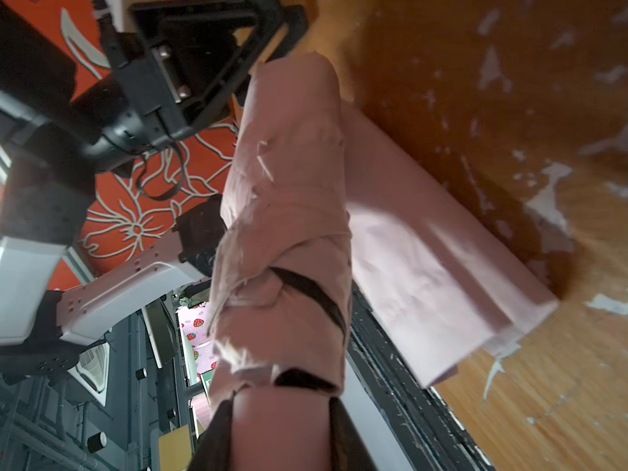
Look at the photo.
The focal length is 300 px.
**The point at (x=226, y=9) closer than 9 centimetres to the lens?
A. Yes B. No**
B

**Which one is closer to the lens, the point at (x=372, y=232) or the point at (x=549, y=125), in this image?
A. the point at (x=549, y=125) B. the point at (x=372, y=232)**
A

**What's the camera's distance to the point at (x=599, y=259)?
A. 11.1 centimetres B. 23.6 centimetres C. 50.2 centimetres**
A

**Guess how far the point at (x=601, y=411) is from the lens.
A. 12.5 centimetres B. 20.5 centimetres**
A

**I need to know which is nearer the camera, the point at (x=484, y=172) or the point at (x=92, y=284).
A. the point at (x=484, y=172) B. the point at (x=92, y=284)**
A

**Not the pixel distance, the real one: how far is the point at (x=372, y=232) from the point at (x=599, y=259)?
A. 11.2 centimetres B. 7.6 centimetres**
B

